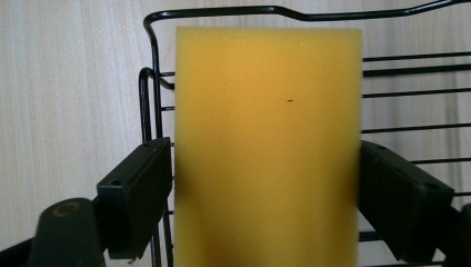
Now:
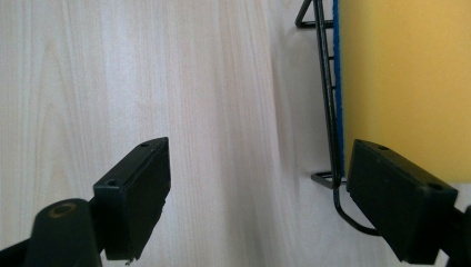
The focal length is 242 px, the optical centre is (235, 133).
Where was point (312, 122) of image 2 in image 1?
hidden
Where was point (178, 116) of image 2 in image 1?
[45, 182]
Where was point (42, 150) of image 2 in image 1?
out of view
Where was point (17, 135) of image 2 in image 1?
out of view
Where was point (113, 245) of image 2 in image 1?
on the gripper
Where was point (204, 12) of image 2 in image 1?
[72, 71]
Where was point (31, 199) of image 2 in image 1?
out of view
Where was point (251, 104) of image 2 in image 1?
hidden
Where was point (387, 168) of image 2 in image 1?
on the gripper
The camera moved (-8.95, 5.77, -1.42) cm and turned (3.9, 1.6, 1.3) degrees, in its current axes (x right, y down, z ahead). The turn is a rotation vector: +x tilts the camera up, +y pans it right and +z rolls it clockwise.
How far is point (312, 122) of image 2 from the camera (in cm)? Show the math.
In image 1: hidden, so can't triangulate
Estimated depth ≈ 16.8 cm
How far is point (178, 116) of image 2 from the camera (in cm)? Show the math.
In image 1: (45, 182)
Lens distortion: small
With the camera's turn undone = (45, 182) rotated by (-3.9, -1.6, -1.3) degrees = (32, 205)
Disparity in x = 32 - 178 = -146 px
Pixels from centre = 32 - 235 = -203 px
Depth = (focal length · move right - pixels from centre · move ahead) / disparity = (242 · (-8.95) - (-203) · (-1.42)) / (-146) = (-2165.9 - 288.26) / (-146) = -2454.16 / (-146) = 16.8 cm
